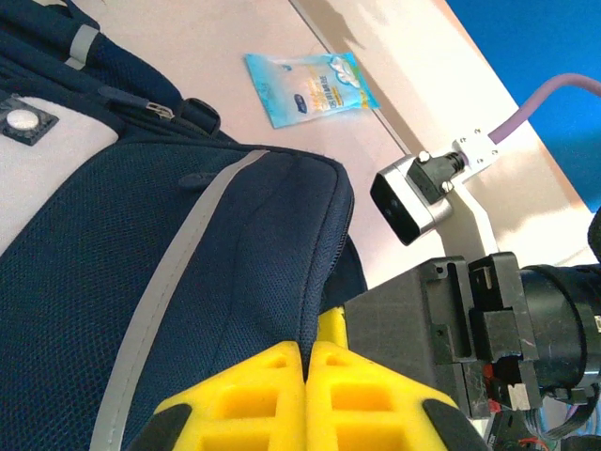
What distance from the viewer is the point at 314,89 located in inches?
18.01

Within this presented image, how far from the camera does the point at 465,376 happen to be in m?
0.14

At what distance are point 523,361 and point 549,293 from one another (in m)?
0.05

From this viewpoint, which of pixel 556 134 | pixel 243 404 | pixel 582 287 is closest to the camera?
pixel 243 404

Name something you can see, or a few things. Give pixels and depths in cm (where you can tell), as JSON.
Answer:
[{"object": "light-blue packet", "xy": [310, 86], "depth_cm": 45.5}, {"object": "bag", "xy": [188, 282]}]

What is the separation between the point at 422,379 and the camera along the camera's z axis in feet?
0.46

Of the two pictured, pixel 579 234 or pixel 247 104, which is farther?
pixel 579 234

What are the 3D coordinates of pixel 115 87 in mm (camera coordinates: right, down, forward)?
(-140, -104, 278)

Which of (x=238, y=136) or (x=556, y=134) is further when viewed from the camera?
(x=556, y=134)

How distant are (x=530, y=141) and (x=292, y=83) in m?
0.34

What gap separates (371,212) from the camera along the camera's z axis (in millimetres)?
453

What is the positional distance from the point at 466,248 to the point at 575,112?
0.41 metres

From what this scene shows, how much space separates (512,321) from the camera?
0.14 m

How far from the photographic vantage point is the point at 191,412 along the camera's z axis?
0.201ft

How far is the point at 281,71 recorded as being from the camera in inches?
17.31

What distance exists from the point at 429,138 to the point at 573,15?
21.8 centimetres

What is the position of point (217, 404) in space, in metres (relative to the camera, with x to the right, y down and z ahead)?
(-0.015, 0.032, 0.065)

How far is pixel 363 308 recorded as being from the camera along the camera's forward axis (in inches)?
5.98
